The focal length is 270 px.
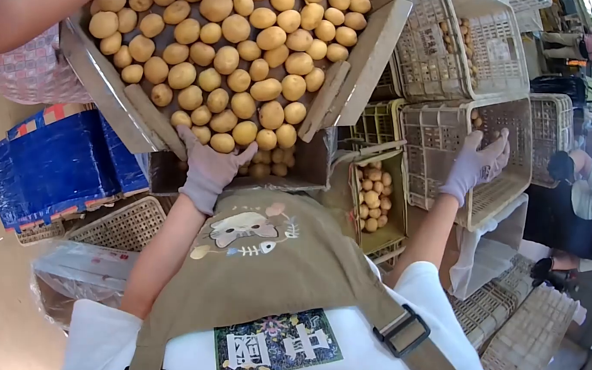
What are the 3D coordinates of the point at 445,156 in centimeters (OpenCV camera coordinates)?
(44.1, -7.6, 68.8)

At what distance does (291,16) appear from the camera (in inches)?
15.04

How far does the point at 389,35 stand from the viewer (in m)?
0.386

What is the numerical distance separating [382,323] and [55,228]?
1.299 metres

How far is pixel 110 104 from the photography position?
0.976 feet

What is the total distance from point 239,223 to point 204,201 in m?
0.089

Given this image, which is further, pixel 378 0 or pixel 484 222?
pixel 484 222

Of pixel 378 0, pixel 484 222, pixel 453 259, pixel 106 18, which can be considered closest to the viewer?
pixel 106 18

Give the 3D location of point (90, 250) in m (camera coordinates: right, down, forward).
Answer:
(-0.810, 0.283, 0.814)

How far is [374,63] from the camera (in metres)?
0.396

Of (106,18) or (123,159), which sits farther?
(123,159)

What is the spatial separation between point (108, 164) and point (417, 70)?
1102mm

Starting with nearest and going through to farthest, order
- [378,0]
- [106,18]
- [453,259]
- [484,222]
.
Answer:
[106,18]
[378,0]
[484,222]
[453,259]

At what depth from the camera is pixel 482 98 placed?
57.7 centimetres

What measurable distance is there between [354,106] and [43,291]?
1155 millimetres

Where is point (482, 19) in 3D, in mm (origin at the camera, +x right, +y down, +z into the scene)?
(895, -718, 814)

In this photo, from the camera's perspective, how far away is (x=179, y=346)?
0.179 meters

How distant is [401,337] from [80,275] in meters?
0.932

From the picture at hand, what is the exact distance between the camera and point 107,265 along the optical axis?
30.50 inches

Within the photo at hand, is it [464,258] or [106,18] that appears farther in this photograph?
[464,258]

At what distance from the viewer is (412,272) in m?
0.324

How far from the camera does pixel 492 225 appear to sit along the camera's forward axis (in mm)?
686

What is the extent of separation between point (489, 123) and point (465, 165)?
906 millimetres
